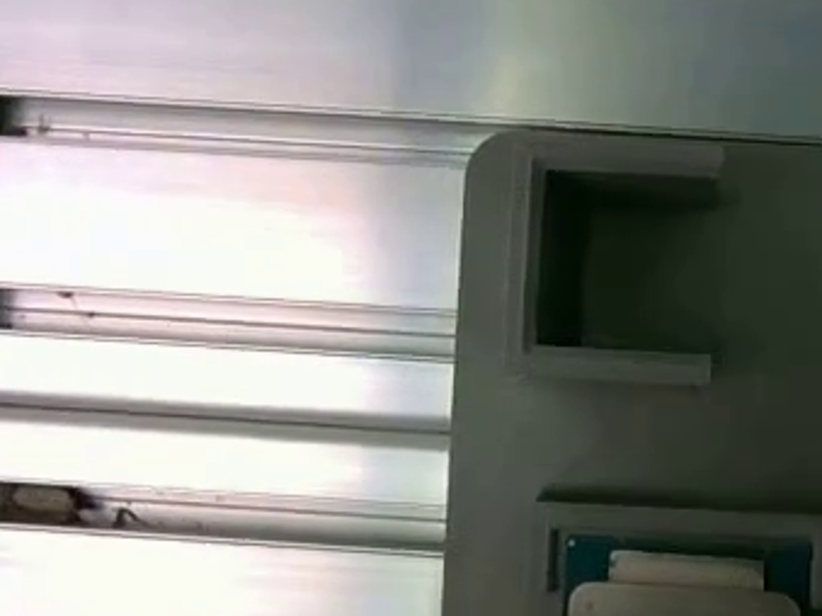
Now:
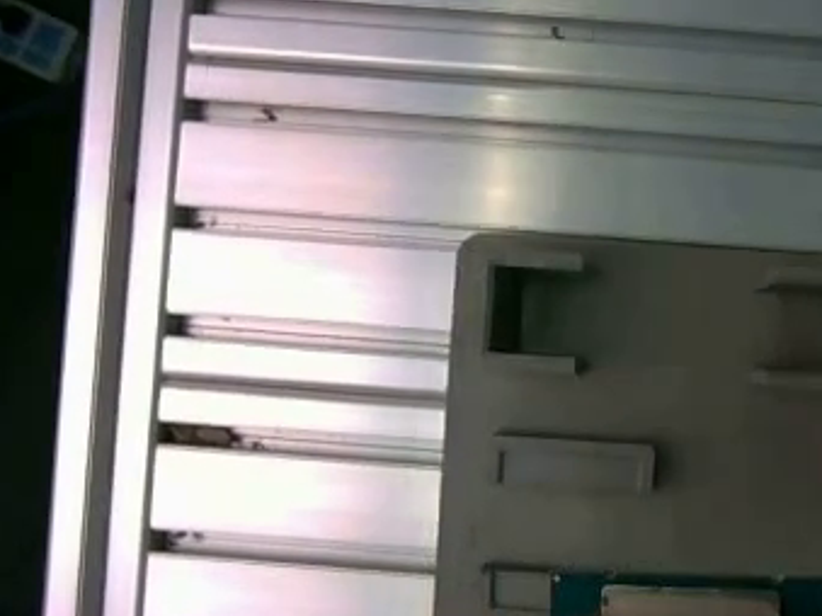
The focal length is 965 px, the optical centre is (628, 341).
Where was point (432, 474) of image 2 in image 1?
[429, 566]
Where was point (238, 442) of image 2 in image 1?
[91, 511]
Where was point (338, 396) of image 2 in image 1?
[261, 429]
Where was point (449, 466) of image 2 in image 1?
[462, 556]
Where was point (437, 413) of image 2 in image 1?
[436, 457]
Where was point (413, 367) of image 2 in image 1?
[395, 376]
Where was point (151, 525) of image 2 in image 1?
out of view
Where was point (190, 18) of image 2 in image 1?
out of view
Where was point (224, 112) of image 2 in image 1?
out of view
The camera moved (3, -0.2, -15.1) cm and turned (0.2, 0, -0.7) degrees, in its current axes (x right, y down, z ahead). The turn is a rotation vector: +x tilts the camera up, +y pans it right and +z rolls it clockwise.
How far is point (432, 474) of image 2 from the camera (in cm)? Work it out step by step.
Match in image 1: (429, 566)
Lens distortion: small
Corrected for the turn = (429, 566) rotated by (-0.2, 0, 0.7) degrees = (426, 567)
Disparity in y = 567 - 474 = 93 px
Pixels from centre = 567 - 341 = 226 px
Depth = (focal length · move down - pixels from centre · move ahead) / disparity = (965 · (-0.2) - 226 · (-15.1)) / 93 = (-193 - (-3412.6)) / 93 = 3219.6 / 93 = 34.6 cm
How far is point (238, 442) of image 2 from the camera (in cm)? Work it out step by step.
Match in image 1: (91, 511)
Lens distortion: small
Corrected for the turn = (91, 511) rotated by (-0.2, 0, 0.7) degrees = (89, 508)
Disparity in x = 89 - 238 = -149 px
Pixels from centre = 89 - 628 = -539 px
Depth = (focal length · move right - pixels from centre · move ahead) / disparity = (965 · 3 - (-539) · (-15.1)) / (-149) = (2895 - 8138.9) / (-149) = -5243.9 / (-149) = 35.2 cm
